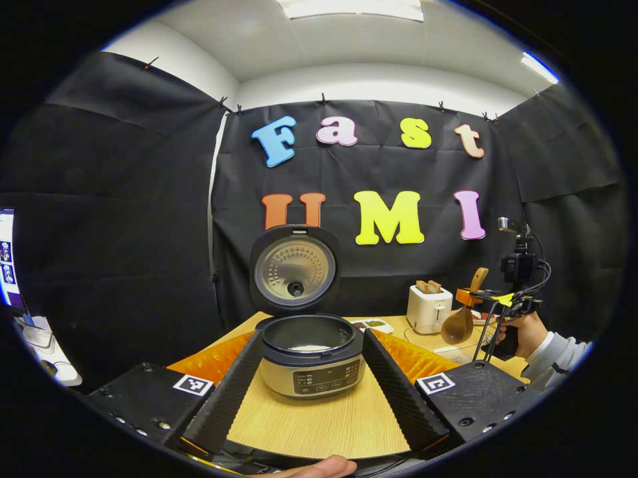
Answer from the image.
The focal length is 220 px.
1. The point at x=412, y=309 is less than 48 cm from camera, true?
no
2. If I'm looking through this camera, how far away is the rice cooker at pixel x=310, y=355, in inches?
Estimated at 12.0 in.
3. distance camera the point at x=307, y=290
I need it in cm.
The point at x=307, y=290 sits about 52.8 cm away.
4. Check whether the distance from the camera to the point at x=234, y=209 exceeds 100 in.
no
